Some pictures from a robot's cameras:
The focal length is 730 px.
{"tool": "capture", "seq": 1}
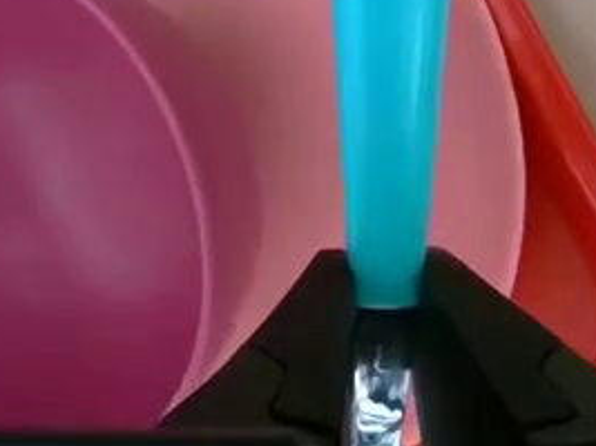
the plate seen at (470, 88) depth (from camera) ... 0.187 metres
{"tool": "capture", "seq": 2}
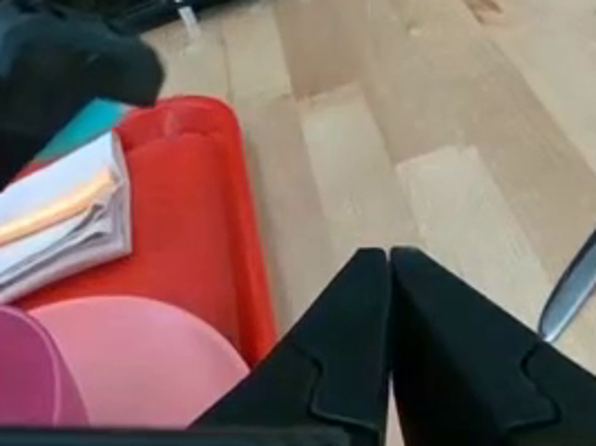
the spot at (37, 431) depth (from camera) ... 0.037 metres
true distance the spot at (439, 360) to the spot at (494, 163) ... 0.337 metres
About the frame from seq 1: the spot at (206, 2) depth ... 0.226 metres
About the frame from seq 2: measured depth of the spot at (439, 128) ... 0.434 metres
